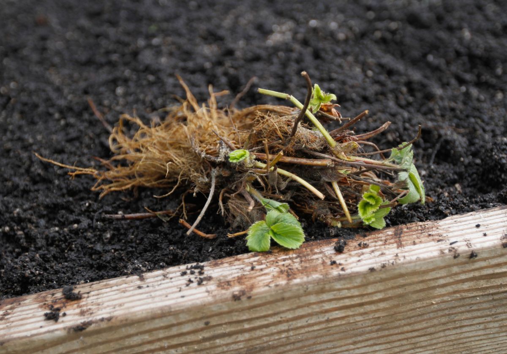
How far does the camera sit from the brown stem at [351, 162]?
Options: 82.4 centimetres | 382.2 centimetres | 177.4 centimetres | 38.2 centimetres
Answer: 38.2 centimetres
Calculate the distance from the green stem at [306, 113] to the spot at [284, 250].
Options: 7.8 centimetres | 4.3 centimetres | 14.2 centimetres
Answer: 7.8 centimetres
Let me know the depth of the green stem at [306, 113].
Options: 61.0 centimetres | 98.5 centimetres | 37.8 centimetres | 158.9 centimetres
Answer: 37.8 centimetres
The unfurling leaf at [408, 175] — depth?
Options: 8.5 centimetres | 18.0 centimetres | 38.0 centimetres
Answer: 38.0 centimetres
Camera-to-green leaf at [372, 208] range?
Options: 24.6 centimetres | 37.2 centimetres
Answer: 37.2 centimetres
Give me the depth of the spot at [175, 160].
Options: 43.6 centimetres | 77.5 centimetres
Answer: 43.6 centimetres
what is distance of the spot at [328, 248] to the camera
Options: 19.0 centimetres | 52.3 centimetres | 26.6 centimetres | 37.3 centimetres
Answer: 37.3 centimetres
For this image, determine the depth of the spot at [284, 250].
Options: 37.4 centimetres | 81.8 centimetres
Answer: 37.4 centimetres
